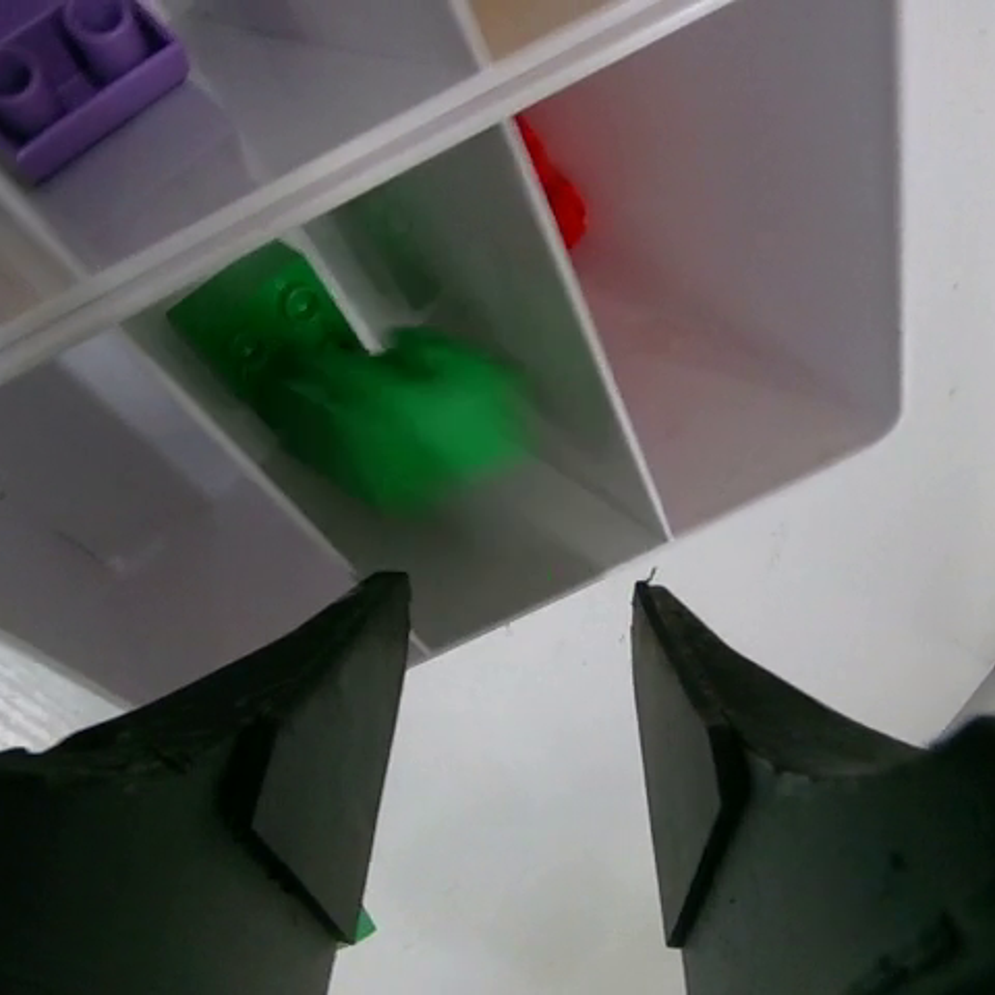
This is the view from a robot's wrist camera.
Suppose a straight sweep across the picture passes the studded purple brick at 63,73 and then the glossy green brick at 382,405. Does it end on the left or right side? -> right
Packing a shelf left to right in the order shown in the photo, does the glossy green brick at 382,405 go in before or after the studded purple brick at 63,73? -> after
